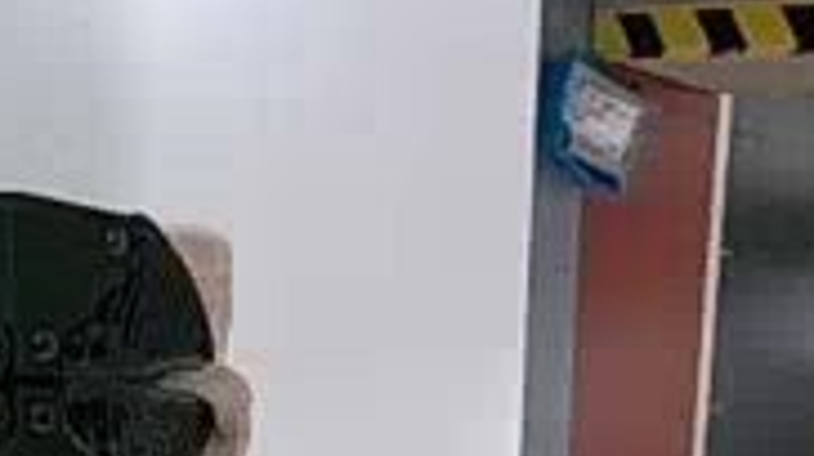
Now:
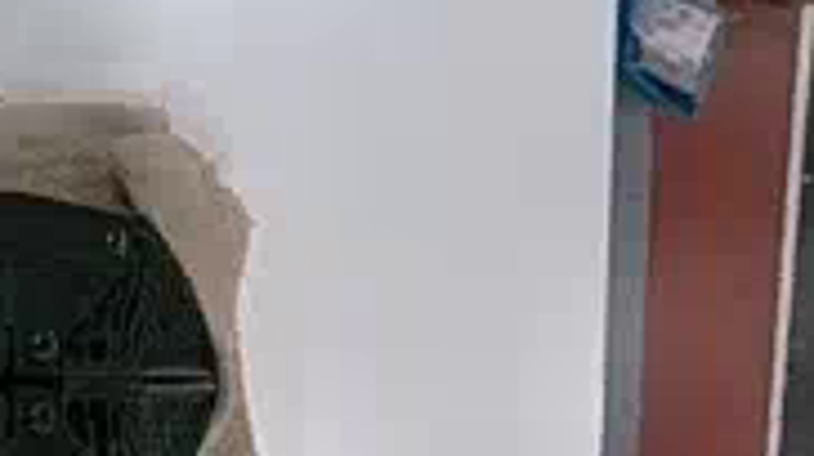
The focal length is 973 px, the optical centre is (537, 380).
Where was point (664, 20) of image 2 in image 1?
[591, 109]
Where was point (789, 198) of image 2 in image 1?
[709, 270]
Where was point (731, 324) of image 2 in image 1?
[654, 387]
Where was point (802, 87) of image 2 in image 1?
[721, 168]
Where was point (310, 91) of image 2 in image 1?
[315, 242]
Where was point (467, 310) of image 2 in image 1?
[417, 389]
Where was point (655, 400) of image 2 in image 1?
out of view
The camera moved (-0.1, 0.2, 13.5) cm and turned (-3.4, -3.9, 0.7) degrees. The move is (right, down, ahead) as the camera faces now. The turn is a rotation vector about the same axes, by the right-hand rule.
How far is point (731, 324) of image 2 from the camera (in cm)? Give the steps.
In image 1: (654, 387)
Lens distortion: small
Without the rotation = (654, 387) rotated by (3.4, 3.9, -0.7) degrees = (722, 327)
Parallax in x = 722 - 731 = -9 px, too small to triangulate
Depth by eye ≈ 265.3 cm
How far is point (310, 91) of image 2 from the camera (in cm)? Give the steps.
In image 1: (315, 242)
Lens distortion: small
Without the rotation = (315, 242) rotated by (3.4, 3.9, -0.7) degrees = (380, 187)
Parallax in y = 187 - 91 = 96 px
Pixels from centre = 187 - 380 = -193 px
Depth = (focal length · move down - pixels from centre · move ahead) / parallax = (973 · 0.2 - (-193) · 13.5) / 96 = (194.6 - (-2605.5)) / 96 = 2800.1 / 96 = 29.2 cm
